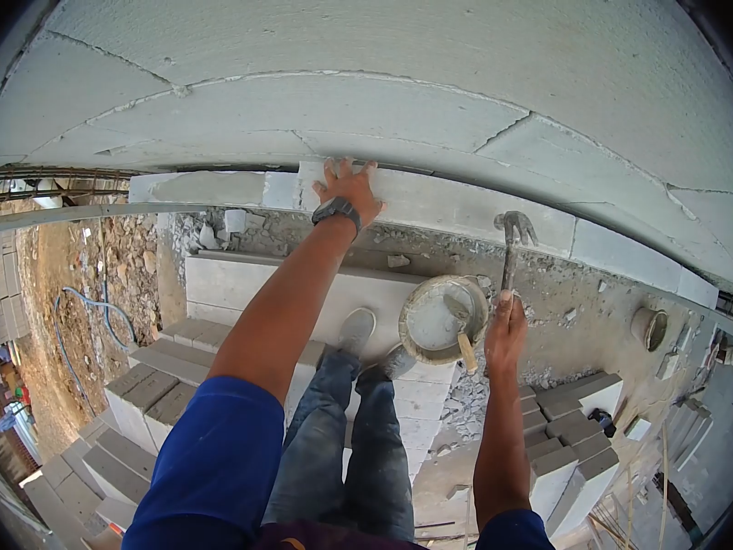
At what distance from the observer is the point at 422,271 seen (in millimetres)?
1194

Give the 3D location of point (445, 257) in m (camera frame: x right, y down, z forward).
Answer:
(0.334, -0.074, 1.166)

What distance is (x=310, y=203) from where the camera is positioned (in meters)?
0.514

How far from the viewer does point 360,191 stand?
0.414 metres

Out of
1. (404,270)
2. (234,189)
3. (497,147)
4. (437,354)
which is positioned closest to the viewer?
(497,147)

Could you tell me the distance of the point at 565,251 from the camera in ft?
1.628

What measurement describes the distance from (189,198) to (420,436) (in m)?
1.311

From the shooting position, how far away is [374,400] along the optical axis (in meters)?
0.851

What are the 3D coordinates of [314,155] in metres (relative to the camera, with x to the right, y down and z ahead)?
(-0.120, -0.275, 0.600)

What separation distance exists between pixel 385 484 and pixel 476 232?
603mm

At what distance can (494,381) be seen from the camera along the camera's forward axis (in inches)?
14.88

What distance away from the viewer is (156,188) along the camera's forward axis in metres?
0.717

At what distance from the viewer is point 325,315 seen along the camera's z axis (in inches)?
41.80

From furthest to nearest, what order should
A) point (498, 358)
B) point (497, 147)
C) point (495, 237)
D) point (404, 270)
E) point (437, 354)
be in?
point (404, 270) > point (437, 354) > point (495, 237) > point (498, 358) > point (497, 147)

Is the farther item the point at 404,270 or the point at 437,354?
the point at 404,270

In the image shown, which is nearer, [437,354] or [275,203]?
[275,203]

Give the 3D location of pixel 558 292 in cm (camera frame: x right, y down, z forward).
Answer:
(92.9, 8.2, 113.4)

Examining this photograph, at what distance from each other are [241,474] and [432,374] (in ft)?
3.266

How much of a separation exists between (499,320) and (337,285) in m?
0.748

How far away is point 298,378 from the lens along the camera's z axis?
2.963 ft

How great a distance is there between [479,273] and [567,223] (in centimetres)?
67.5

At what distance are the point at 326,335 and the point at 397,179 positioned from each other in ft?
2.370

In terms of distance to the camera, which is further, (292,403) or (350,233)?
(292,403)
